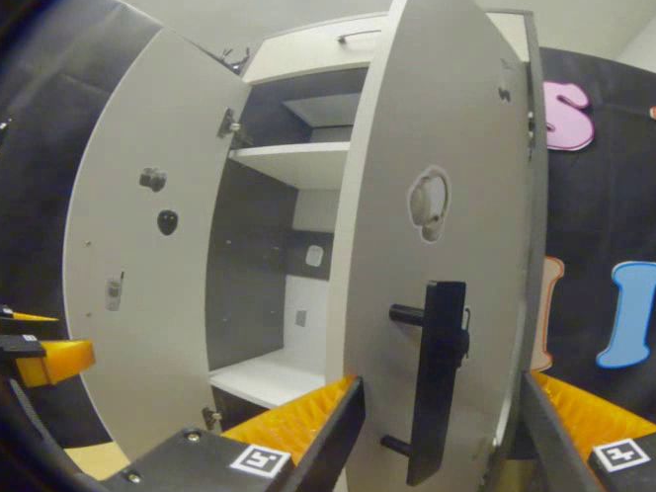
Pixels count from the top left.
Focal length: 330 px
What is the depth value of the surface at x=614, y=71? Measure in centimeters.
46.3 centimeters
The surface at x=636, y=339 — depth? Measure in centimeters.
43.9 centimeters
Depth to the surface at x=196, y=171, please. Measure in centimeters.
46.0 centimeters
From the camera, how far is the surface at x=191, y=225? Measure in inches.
18.5 inches
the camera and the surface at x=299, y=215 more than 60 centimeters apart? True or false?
true
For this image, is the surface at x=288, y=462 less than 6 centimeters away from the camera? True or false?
false
